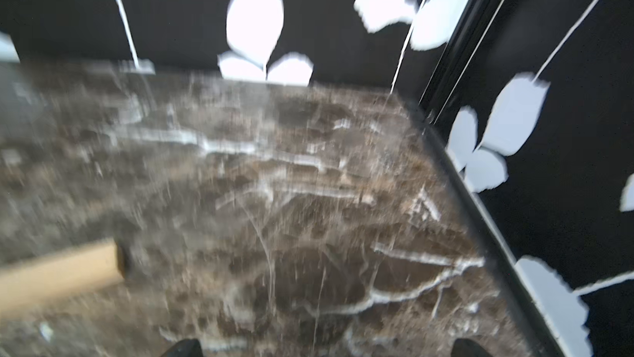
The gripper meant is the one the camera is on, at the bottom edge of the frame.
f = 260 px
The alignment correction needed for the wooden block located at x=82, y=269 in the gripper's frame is 0.17 metres to the left and 0.03 metres down.
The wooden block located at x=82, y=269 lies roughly 0.19 metres from the fingertips.
